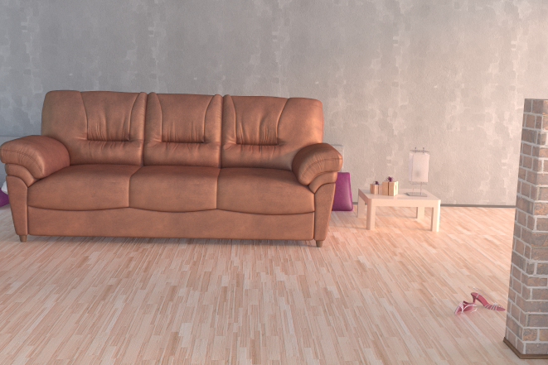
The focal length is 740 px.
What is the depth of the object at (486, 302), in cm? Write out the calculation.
Endpoints: (470, 293), (505, 310)
Physical span ≈ 19.1 cm
Span in the image = √((505 − 470)² + (310 − 293)²) = 39 px
Distance = focal length × physical span ÷ span in the image = 740 × 19.1 ÷ 39 = 362.4 cm
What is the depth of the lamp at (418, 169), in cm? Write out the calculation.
Endpoints: (419, 149), (416, 195)
Physical span ≈ 35.6 cm
Span in the image = √((419 − 416)² + (195 − 149)²) = 46 px
Distance = focal length × physical span ÷ span in the image = 740 × 35.6 ÷ 46 = 572.7 cm
